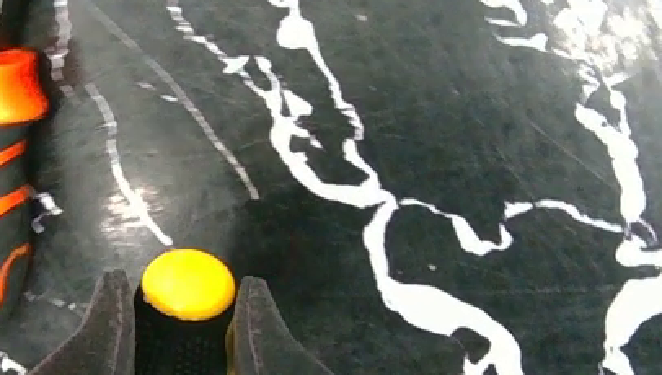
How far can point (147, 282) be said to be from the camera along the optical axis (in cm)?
13.2

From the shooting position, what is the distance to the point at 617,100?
5.74 inches

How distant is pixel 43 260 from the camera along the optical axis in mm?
185

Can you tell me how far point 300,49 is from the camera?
5.96 inches

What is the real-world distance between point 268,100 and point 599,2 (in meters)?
0.066

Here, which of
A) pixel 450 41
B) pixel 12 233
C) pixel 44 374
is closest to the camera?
pixel 44 374

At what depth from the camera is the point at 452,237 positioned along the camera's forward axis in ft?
0.533

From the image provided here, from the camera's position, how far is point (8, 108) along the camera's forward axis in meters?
0.150

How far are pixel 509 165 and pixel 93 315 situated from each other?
9.0 centimetres

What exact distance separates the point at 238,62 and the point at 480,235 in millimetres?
64

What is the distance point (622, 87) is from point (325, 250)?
0.227ft

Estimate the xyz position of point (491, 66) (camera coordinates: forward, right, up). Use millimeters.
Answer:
(147, 30, 24)

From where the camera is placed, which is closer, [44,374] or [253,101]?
[44,374]

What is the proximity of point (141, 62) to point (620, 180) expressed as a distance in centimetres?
10.3

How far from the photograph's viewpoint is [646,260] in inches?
6.19

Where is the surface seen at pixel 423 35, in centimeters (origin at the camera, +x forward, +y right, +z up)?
(14.6, 1.7, 3.0)

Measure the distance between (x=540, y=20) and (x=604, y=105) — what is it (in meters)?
0.021

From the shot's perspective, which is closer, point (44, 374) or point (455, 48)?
point (44, 374)

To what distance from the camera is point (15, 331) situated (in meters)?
0.197

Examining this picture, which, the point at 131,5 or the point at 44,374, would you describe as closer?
the point at 44,374

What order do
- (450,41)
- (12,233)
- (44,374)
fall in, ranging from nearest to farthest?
(44,374)
(450,41)
(12,233)

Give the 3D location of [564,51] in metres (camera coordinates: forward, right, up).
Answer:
(0.144, 0.043, 0.026)

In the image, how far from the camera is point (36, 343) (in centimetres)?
19.8
